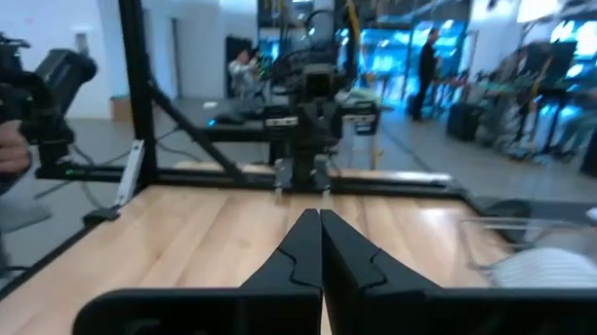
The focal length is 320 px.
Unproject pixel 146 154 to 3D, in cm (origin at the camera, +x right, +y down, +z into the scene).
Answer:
(-34.5, -3.0, 71.3)

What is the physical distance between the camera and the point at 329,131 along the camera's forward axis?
0.493 metres

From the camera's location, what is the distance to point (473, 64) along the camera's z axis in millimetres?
4687

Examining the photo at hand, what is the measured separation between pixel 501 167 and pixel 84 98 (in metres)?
5.578

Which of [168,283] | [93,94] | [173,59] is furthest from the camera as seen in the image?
[173,59]

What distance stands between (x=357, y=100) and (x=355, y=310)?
47.0 cm

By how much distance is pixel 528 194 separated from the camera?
2.913 metres

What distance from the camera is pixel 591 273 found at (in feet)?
1.084

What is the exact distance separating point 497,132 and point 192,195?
467.6 cm

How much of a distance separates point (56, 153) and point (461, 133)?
16.134ft

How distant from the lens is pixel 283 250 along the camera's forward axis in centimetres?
7.4

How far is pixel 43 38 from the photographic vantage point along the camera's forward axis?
3998 millimetres

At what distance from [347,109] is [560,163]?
4.525 metres

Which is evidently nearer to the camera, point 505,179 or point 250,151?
point 250,151

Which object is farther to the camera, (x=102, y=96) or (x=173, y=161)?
(x=102, y=96)

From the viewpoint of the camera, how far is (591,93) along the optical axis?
3.578m

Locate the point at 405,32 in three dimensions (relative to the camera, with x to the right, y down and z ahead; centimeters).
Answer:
(162.6, -205.6, 481.2)

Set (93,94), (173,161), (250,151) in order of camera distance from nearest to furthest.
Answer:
1. (173,161)
2. (250,151)
3. (93,94)

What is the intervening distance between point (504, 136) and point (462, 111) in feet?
2.132

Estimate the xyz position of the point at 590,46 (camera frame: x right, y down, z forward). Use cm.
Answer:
(330.4, -137.3, 359.4)

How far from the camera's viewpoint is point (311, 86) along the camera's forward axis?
510 millimetres

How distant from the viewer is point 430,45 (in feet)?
15.828

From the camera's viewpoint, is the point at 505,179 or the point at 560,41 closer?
the point at 505,179
